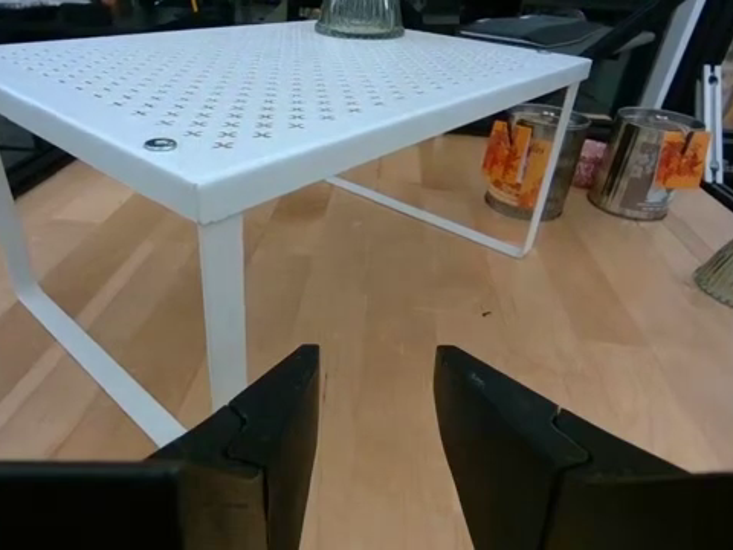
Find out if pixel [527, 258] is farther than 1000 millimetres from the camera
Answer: No
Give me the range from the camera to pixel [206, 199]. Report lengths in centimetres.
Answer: 13.2
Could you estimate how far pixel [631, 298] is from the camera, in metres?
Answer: 0.391
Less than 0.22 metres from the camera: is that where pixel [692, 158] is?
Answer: No
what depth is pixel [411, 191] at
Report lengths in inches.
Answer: 20.7
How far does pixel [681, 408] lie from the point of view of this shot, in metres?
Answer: 0.298
